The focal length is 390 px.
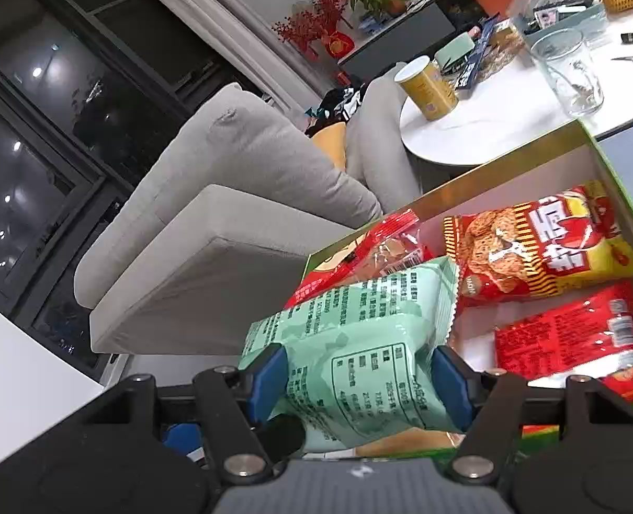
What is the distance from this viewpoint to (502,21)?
2.213 feet

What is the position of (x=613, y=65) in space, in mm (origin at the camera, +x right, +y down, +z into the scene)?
(450, -305, 416)

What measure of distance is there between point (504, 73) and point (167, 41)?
1801mm

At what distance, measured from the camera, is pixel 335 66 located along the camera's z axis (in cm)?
213.3

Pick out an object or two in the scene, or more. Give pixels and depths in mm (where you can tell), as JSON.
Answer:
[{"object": "red clear bag", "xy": [365, 252]}, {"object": "red packet", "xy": [574, 335], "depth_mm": 172}, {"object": "green bag", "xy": [365, 356], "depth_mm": 122}, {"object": "red-yellow chip bag", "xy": [538, 247], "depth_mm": 213}]

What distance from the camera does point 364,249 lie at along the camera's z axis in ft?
0.848

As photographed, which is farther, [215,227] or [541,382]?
[215,227]

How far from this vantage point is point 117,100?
1512 millimetres

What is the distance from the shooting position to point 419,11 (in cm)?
170.9

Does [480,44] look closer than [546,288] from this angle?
No

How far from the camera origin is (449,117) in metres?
0.691

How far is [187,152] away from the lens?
47.1 cm

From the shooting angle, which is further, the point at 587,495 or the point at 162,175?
the point at 162,175

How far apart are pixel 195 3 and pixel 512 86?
6.242 ft

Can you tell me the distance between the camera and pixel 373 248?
25.4cm

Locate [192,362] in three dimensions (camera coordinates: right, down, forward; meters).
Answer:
(-0.406, 0.336, 1.186)

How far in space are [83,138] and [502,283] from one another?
160.1 cm

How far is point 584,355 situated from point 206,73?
2.161 m
